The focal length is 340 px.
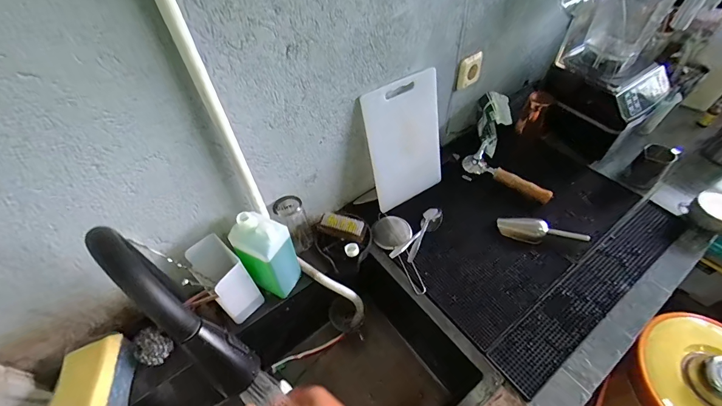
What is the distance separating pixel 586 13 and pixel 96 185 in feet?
3.333

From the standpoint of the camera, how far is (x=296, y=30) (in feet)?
1.670

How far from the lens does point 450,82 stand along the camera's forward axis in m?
0.820

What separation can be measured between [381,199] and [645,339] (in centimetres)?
67.5

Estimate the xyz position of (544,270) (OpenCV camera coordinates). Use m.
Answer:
(0.402, 0.148, 0.751)

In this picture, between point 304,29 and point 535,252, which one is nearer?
point 304,29

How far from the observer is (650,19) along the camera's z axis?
74.4 cm

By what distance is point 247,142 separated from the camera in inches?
22.69

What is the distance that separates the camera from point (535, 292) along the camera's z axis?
2.344ft

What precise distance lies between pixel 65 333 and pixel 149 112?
40.7cm

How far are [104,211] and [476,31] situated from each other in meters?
0.786

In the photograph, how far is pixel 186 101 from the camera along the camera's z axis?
476mm

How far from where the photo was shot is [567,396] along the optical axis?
1.917ft

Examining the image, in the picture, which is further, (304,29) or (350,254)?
(350,254)

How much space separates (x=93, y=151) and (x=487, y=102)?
83.6 cm

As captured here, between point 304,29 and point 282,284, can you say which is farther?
point 282,284

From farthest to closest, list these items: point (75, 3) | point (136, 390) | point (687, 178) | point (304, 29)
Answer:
point (687, 178) > point (136, 390) > point (304, 29) > point (75, 3)

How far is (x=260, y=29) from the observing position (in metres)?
0.476

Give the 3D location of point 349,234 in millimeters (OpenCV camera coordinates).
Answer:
(-26, 68, 752)

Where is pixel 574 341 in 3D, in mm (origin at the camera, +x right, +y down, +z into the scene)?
(401, 261, 644)

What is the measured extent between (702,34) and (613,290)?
772 mm

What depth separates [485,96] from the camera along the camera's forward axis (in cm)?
90.1

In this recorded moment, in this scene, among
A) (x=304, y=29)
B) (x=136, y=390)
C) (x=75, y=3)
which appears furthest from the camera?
(x=136, y=390)
